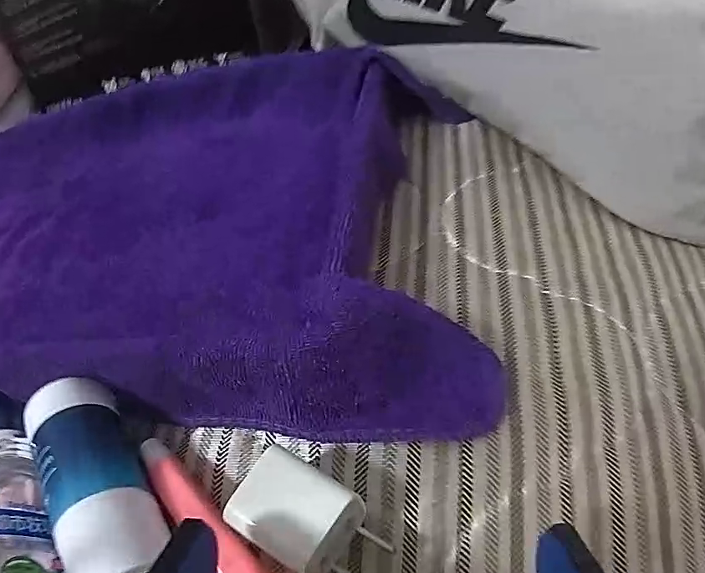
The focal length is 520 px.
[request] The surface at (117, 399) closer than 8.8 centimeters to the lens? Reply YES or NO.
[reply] NO
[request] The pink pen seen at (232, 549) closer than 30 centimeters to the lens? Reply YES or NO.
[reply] YES
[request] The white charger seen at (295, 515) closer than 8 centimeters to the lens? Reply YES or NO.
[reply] NO
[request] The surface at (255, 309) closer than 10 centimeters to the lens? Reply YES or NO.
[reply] NO
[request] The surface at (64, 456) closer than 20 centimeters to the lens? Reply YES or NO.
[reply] YES
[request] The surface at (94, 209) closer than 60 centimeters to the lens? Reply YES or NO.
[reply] YES
